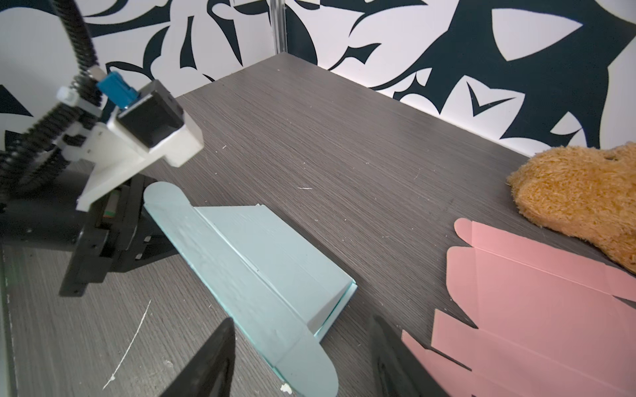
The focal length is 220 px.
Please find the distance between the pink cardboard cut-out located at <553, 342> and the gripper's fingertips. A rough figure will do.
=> 0.30 m.
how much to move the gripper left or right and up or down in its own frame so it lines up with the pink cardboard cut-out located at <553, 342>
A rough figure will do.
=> Right by 0.25 m / down by 0.13 m.
